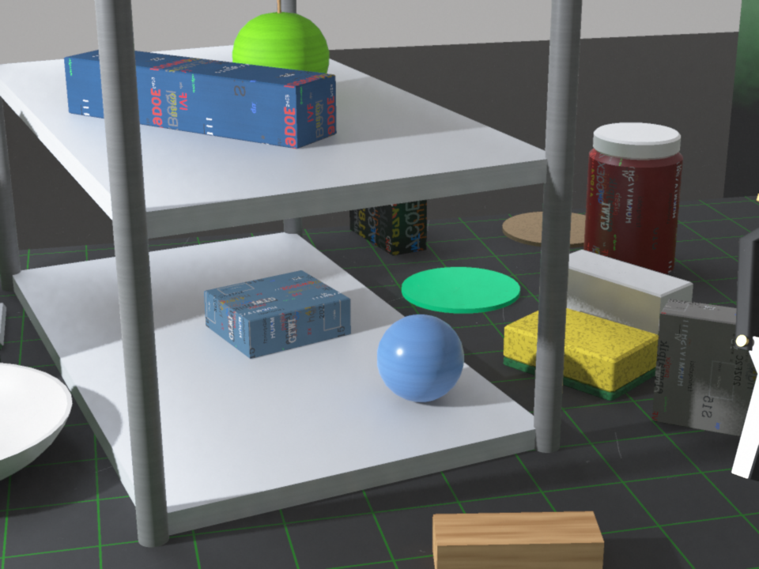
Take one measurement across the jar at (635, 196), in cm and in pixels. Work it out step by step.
Actual size ~ 7.6 cm
Endpoints: (587, 193), (679, 200)
Size in pixels = sqrt((679 - 587)**2 + (200 - 193)**2) = 92 px
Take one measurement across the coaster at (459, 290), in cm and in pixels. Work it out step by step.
Actual size ~ 9.7 cm
Endpoints: (402, 290), (519, 290)
Size in pixels = 519 - 402 = 117 px
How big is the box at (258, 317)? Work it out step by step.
Actual size ~ 10.7 cm
Endpoints: (209, 328), (349, 298)
Size in pixels = sqrt((349 - 209)**2 + (328 - 298)**2) = 143 px
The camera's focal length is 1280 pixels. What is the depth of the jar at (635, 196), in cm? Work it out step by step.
Depth = focal length * actual size / size in pixels = 1280 * 7.6 / 92 = 105.7 cm
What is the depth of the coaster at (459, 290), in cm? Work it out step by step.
Depth = focal length * actual size / size in pixels = 1280 * 9.7 / 117 = 106.1 cm
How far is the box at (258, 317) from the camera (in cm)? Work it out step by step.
Depth = focal length * actual size / size in pixels = 1280 * 10.7 / 143 = 95.8 cm
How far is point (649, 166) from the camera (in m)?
1.041
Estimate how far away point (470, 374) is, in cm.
87.6
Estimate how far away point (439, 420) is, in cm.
81.2
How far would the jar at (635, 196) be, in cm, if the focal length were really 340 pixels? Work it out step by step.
Depth = focal length * actual size / size in pixels = 340 * 7.6 / 92 = 28.1 cm
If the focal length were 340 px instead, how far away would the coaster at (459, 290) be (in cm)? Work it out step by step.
Depth = focal length * actual size / size in pixels = 340 * 9.7 / 117 = 28.2 cm
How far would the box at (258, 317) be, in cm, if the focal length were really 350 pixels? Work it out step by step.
Depth = focal length * actual size / size in pixels = 350 * 10.7 / 143 = 26.2 cm
